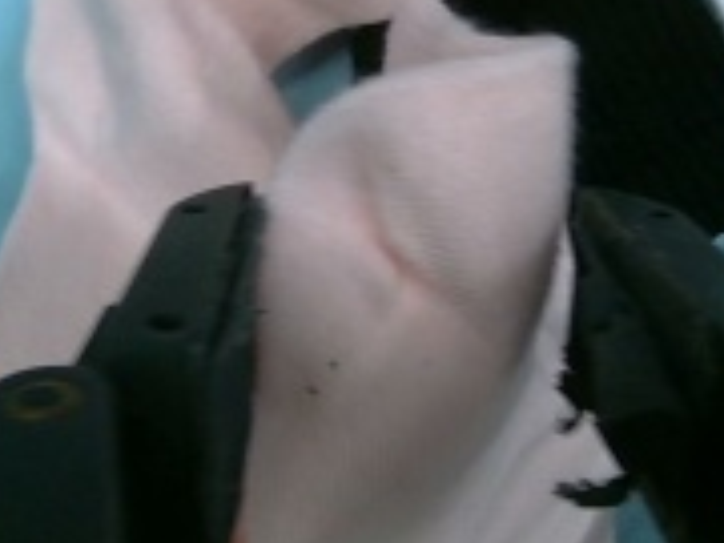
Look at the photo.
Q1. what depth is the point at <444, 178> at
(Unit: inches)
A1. 3.8 in.

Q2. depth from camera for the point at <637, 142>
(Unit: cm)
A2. It's about 15.6 cm away.

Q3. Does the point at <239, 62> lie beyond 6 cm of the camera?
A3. yes

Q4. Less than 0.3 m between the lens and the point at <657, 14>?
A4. yes

